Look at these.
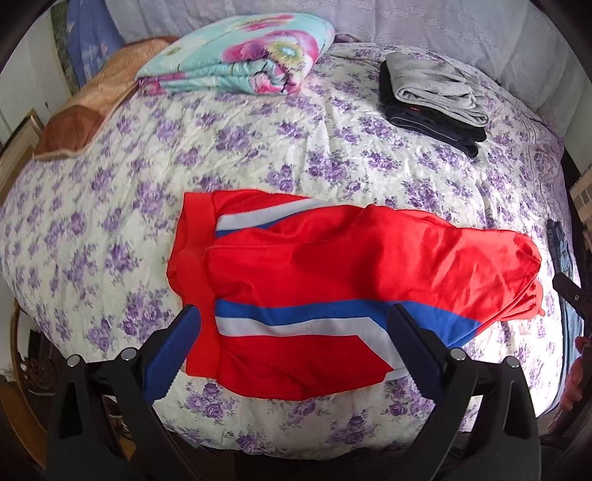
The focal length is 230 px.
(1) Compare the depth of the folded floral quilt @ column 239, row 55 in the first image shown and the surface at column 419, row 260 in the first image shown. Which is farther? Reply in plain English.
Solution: The folded floral quilt @ column 239, row 55 in the first image shown lies farther out.
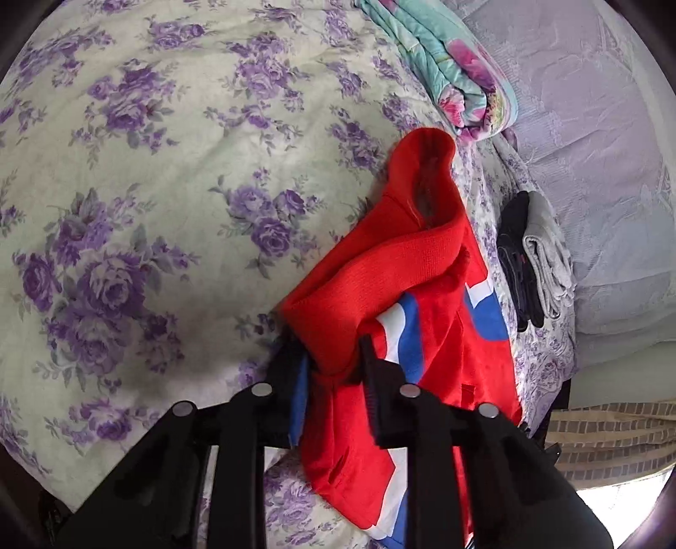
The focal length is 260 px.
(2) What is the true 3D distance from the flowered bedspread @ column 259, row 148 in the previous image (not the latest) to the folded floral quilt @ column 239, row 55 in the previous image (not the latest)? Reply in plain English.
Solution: My estimate is 9.1 inches.
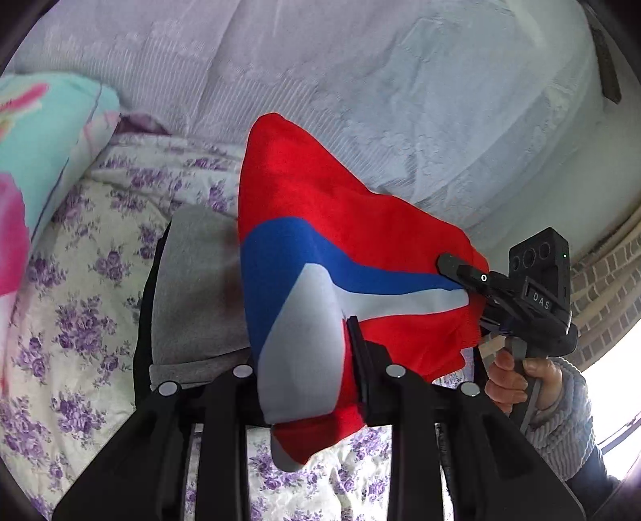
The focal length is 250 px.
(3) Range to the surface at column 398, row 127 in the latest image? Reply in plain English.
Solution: 13.1 inches or so.
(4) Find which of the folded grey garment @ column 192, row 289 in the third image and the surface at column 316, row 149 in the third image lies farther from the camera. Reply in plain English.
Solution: The folded grey garment @ column 192, row 289 in the third image lies farther out.
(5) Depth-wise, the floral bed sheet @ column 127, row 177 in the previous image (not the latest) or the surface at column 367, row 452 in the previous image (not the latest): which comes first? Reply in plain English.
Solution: The floral bed sheet @ column 127, row 177 in the previous image (not the latest) is the nearer one.
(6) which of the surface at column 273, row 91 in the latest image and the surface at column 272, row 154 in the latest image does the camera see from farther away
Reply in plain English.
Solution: The surface at column 273, row 91 in the latest image sits farther back.
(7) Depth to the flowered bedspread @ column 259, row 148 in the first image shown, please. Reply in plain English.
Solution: I'd say 12.3 inches.
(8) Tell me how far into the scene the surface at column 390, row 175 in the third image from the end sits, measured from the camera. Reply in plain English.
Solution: Depth: 12.7 inches.
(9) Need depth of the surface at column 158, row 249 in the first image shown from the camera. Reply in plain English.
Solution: Depth: 9.4 inches.
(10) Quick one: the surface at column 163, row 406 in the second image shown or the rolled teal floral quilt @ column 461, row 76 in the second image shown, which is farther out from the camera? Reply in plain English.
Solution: The rolled teal floral quilt @ column 461, row 76 in the second image shown is the farther one.
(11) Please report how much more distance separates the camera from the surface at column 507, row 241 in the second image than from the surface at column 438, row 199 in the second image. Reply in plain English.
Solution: The gap is 8.6 inches.
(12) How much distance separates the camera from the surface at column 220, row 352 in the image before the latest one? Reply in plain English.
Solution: It's 3.8 inches away.
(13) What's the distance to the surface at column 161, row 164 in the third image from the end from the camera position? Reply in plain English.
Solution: Close to 11.7 inches.
